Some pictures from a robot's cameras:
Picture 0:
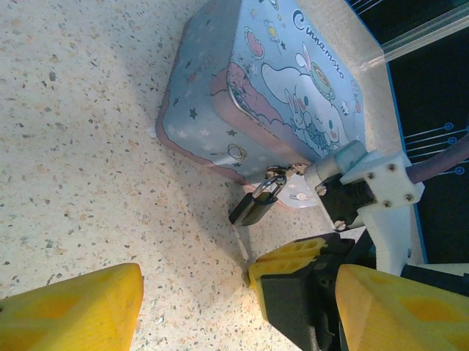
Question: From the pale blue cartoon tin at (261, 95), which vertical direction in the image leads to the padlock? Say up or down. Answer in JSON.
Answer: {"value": "down"}

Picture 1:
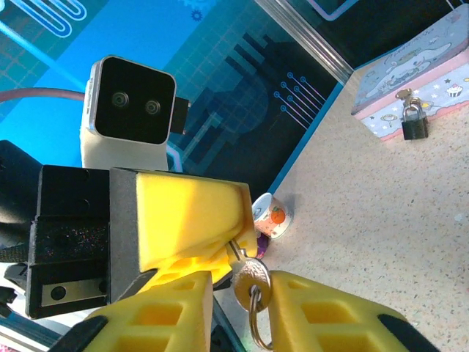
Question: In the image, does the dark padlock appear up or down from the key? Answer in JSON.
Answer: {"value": "up"}

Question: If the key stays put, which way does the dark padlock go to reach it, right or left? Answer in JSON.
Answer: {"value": "left"}

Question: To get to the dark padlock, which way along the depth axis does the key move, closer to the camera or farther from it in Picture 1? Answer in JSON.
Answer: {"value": "farther"}

